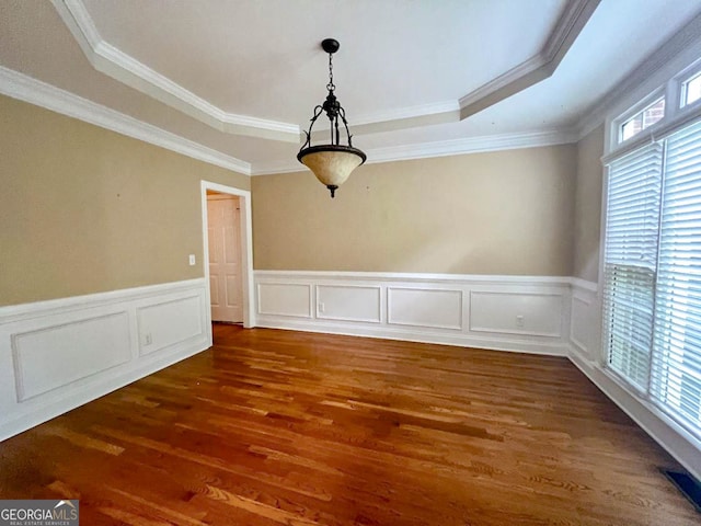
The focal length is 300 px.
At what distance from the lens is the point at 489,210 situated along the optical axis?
12.2 feet

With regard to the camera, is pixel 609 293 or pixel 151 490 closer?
pixel 151 490

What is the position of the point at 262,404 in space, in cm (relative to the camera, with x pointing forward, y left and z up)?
(254, 75, -120)

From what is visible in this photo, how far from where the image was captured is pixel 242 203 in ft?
15.6

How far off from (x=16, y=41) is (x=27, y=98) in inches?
24.3

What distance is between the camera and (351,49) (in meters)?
2.22

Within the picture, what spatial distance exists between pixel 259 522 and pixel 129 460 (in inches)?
41.3

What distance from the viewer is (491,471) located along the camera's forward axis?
178cm

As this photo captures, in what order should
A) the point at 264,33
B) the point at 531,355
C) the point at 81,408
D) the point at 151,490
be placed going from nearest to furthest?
the point at 151,490
the point at 264,33
the point at 81,408
the point at 531,355

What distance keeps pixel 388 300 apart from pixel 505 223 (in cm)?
180

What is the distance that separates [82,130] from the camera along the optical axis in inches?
103

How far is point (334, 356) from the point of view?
3.61 meters

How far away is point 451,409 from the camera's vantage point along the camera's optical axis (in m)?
2.45

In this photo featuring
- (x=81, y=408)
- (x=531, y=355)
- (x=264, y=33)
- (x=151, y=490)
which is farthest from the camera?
(x=531, y=355)

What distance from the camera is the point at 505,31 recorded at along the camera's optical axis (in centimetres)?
203

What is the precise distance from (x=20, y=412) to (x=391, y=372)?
120 inches

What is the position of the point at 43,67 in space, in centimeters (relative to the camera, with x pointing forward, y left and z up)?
(208, 213, 136)

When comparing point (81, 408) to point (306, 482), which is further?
point (81, 408)

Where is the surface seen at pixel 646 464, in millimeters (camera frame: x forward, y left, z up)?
(1832, -1811, -1229)

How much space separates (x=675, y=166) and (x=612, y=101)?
3.39 feet

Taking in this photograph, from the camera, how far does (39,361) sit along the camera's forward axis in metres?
2.35

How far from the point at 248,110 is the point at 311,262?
2200 millimetres

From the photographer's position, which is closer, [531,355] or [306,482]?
[306,482]
